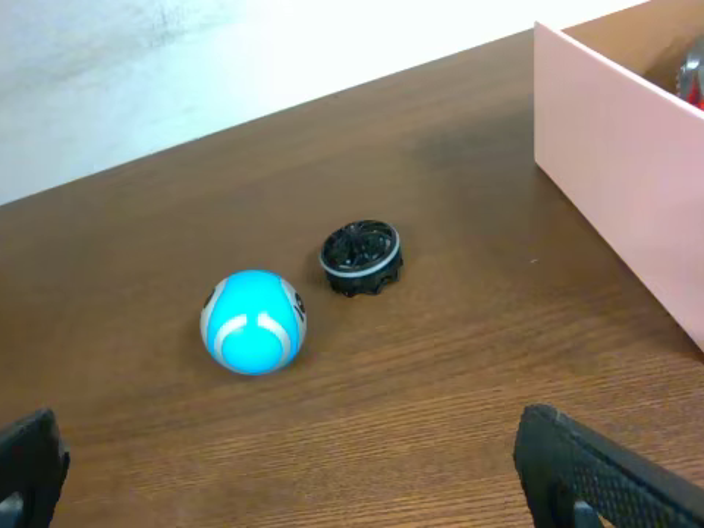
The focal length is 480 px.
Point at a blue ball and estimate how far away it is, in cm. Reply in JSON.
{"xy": [253, 313], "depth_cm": 25.1}
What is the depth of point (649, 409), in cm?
20.1
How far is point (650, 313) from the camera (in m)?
0.233
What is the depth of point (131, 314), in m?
0.373
